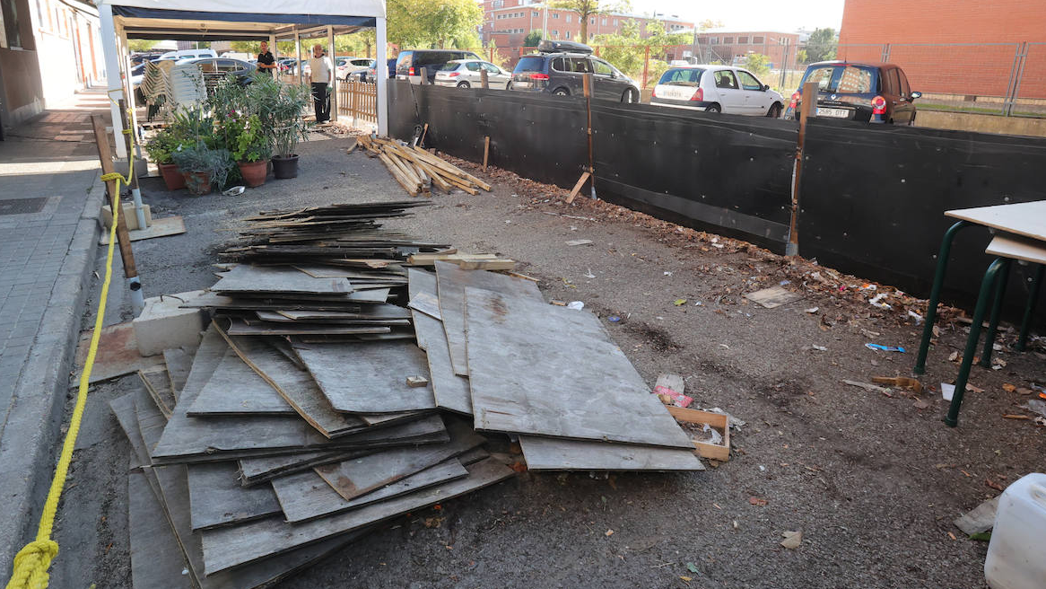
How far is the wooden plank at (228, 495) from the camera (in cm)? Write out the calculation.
Edges: (190, 502), (279, 502)
Actual span ≈ 37.9 cm
Span in pixels = 279 - 190 = 89 px
Focal length ≈ 660 px
Distance from the camera = focal length × actual span / span in pixels = 660 × 37.9 / 89 = 281.1 cm
